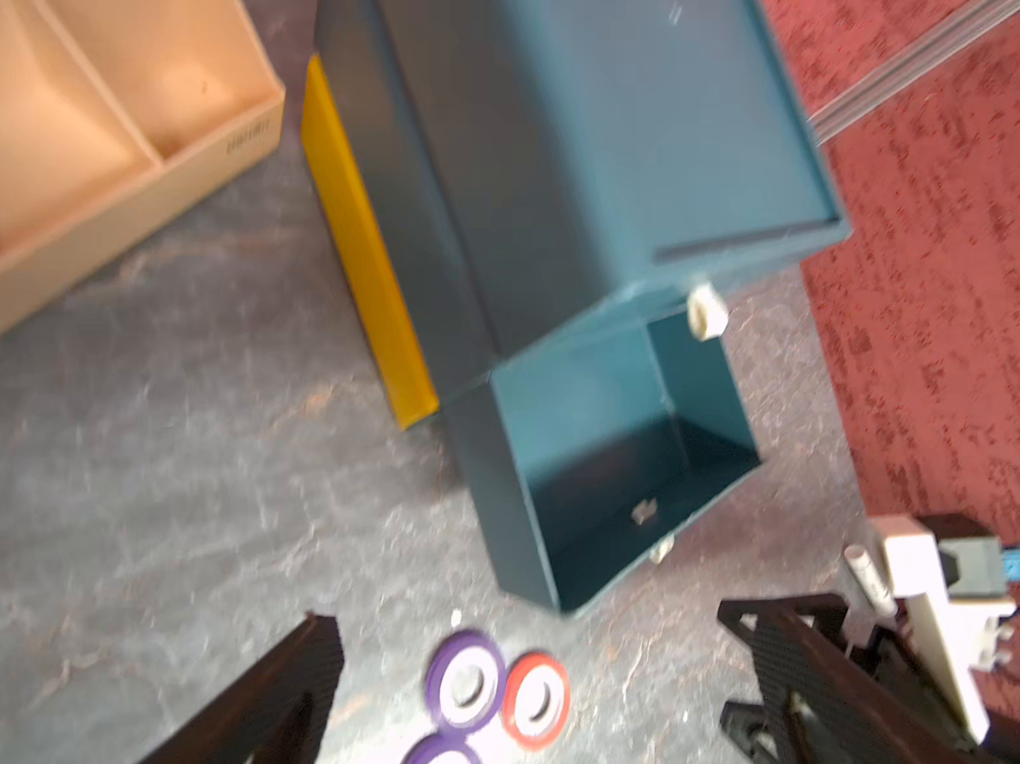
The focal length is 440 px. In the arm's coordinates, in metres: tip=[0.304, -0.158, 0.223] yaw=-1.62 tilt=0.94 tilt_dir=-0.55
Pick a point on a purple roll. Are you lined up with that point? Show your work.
Purple roll: at (469, 654)
Where the gripper would land, going straight down: (351, 573)
Error right in the image ≈ 0.078 m
Error up in the image ≈ -0.049 m
Image right, in the arm's axes = (cos(yaw), sin(yaw)) = (cos(-1.62), sin(-1.62)) = (-0.049, -0.999)
Image up, in the arm's axes = (-sin(yaw), cos(yaw)) = (0.999, -0.049)
Move = error right × image right + error up × image up = 0.078 × (-0.049, -0.999) + (-0.049) × (0.999, -0.049) = (-0.053, -0.076) m
New position = tip + move = (0.304, -0.158) + (-0.053, -0.076) = (0.251, -0.234) m
Distance to move = √((-0.053)² + (-0.076)²) = 0.093 m
Lined up (within 0.02 m)? 0.093 ≥ 0.02, so no
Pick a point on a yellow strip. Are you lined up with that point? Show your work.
Yellow strip: at (330, 157)
Where the gripper would land, going straight down: (351, 573)
Error right in the image ≈ -0.051 m
Error up in the image ≈ 0.217 m
Image right, in the arm's axes = (cos(yaw), sin(yaw)) = (cos(-1.62), sin(-1.62)) = (-0.049, -0.999)
Image up, in the arm's axes = (-sin(yaw), cos(yaw)) = (0.999, -0.049)
Move = error right × image right + error up × image up = -0.051 × (-0.049, -0.999) + 0.217 × (0.999, -0.049) = (0.219, 0.040) m
New position = tip + move = (0.304, -0.158) + (0.219, 0.040) = (0.523, -0.118) m
Distance to move = √(0.219² + 0.040²) = 0.223 m
Lined up (within 0.02 m)? 0.223 ≥ 0.02, so no
